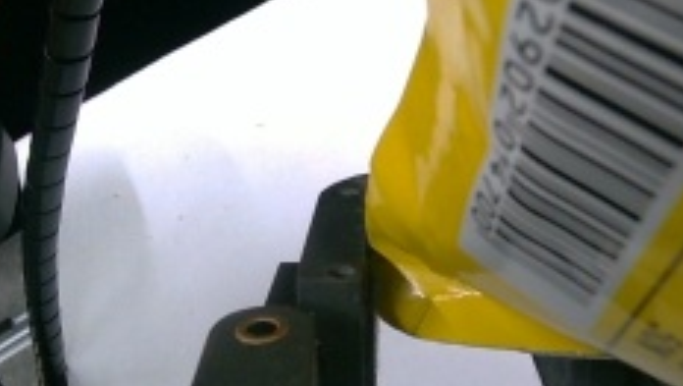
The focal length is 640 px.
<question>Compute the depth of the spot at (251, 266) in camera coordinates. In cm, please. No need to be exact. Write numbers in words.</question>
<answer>twenty-seven centimetres</answer>
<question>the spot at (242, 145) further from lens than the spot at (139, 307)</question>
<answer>yes</answer>
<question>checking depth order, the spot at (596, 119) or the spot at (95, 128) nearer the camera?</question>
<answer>the spot at (596, 119)</answer>
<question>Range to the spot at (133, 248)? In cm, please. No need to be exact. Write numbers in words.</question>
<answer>thirty centimetres</answer>
